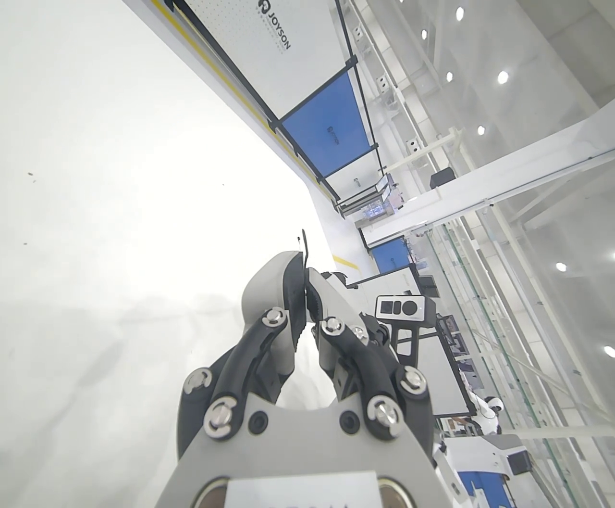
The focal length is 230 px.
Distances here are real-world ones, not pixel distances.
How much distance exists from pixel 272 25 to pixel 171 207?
7.063 ft

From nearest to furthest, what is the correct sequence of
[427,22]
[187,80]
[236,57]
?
[187,80] → [236,57] → [427,22]

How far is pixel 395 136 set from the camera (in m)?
4.110

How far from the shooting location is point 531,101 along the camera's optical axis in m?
2.499

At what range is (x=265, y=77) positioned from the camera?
1.878 metres

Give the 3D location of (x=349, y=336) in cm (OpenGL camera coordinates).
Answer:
(1.8, -2.7, -8.6)

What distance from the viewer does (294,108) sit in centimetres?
222.4

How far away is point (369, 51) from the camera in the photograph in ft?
13.053

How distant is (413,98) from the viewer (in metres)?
4.192

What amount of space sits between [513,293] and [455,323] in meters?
1.120

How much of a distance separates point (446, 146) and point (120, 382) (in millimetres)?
5173

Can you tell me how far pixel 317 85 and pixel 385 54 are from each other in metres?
3.461

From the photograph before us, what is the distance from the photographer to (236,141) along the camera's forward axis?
0.410 m

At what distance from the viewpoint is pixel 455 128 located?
361.2cm

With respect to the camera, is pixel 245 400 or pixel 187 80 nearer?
pixel 245 400

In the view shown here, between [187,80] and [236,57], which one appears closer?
[187,80]

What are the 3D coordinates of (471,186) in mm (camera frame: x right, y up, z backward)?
(2225, 1081, -2867)

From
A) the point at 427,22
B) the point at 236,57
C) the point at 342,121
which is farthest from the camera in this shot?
the point at 427,22

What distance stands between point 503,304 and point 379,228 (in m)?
2.655

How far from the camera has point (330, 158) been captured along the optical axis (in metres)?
3.069

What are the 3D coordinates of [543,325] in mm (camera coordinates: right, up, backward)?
(3750, -891, -3296)

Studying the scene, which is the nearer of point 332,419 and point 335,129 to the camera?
point 332,419

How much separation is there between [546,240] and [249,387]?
469.0cm
